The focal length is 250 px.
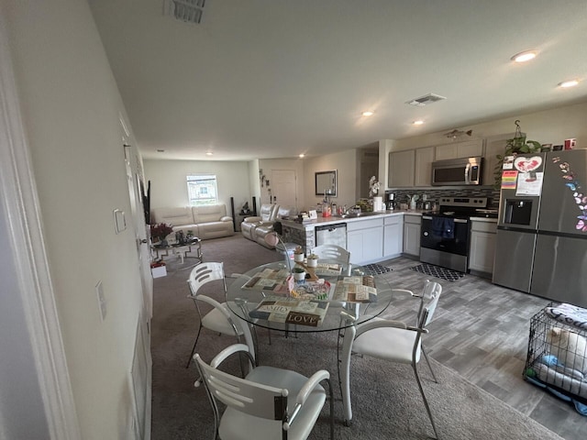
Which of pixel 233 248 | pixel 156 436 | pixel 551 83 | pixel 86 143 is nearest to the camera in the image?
pixel 86 143

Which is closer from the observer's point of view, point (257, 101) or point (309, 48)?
point (309, 48)

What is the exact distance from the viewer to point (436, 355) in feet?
6.79

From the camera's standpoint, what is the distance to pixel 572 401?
62.9 inches

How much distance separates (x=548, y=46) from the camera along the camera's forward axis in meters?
1.72

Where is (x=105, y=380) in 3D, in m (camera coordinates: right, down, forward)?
(-0.62, 0.54, 0.82)

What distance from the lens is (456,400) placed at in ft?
5.38

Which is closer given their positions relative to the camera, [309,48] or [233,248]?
[309,48]

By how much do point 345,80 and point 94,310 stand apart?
7.68ft

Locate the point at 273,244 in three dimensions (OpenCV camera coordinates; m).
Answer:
(-0.17, 0.22, 2.17)

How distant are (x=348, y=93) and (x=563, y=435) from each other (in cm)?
292

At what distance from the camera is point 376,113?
125 inches

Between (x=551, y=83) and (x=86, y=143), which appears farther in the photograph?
(x=551, y=83)

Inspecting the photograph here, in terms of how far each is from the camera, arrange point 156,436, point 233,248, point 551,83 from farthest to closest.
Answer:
point 233,248
point 551,83
point 156,436

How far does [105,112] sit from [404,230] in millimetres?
4607

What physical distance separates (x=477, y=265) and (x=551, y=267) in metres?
0.84

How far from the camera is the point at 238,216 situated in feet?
26.9

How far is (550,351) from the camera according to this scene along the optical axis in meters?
1.81

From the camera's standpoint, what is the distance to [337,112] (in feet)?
10.2

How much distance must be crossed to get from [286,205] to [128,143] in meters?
5.84

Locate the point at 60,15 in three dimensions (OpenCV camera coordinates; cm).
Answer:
(-76, -67, 80)

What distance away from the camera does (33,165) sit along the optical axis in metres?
0.52

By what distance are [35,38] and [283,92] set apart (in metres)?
2.06
